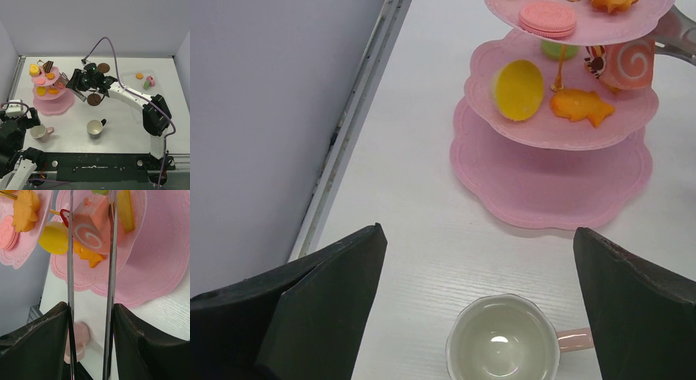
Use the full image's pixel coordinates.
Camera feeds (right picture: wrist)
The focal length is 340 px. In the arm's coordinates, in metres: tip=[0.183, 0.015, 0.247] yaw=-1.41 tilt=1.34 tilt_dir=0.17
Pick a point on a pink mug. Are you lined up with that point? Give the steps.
Pink mug: at (502, 349)
Spot straight below the gripper: (494, 309)
Error right in the picture ≈ 0.009 m
Error up in the picture ≈ -0.042 m
Picture right, in the arm's axes = (cos(yaw), sin(yaw)) = (cos(-1.41), sin(-1.41)) = (0.160, -0.987)
Picture up, in the arm's axes = (-sin(yaw), cos(yaw)) = (0.987, 0.160)
Move = error right × picture right + error up × picture up = 0.009 × (0.160, -0.987) + (-0.042) × (0.987, 0.160) = (-0.040, -0.016) m
Goal = tip + move = (0.183, 0.015) + (-0.040, -0.016) = (0.143, -0.001) m
Length of the move = √((-0.040)² + (-0.016)²) = 0.043 m
Lined up (within 0.02 m)? 0.043 ≥ 0.02, so no
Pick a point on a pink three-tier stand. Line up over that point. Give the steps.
Pink three-tier stand: at (546, 185)
Spot straight below the gripper: (494, 309)
Error right in the picture ≈ 0.064 m
Error up in the picture ≈ 0.148 m
Picture right, in the arm's axes = (cos(yaw), sin(yaw)) = (cos(-1.41), sin(-1.41)) = (0.160, -0.987)
Picture up, in the arm's axes = (-sin(yaw), cos(yaw)) = (0.987, 0.160)
Move = error right × picture right + error up × picture up = 0.064 × (0.160, -0.987) + 0.148 × (0.987, 0.160) = (0.156, -0.039) m
Goal = tip + move = (0.183, 0.015) + (0.156, -0.039) = (0.339, -0.024) m
Length of the move = √(0.156² + (-0.039)²) = 0.161 m
Already lined up (within 0.02 m)? 0.161 ≥ 0.02, so no
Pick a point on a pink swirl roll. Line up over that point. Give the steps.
Pink swirl roll: at (628, 64)
Spot straight below the gripper: (494, 309)
Error right in the picture ≈ 0.130 m
Error up in the picture ≈ 0.203 m
Picture right, in the arm's axes = (cos(yaw), sin(yaw)) = (cos(-1.41), sin(-1.41)) = (0.160, -0.987)
Picture up, in the arm's axes = (-sin(yaw), cos(yaw)) = (0.987, 0.160)
Move = error right × picture right + error up × picture up = 0.130 × (0.160, -0.987) + 0.203 × (0.987, 0.160) = (0.221, -0.096) m
Goal = tip + move = (0.183, 0.015) + (0.221, -0.096) = (0.404, -0.081) m
Length of the move = √(0.221² + (-0.096)²) = 0.241 m
Already lined up (within 0.02 m)? 0.241 ≥ 0.02, so no
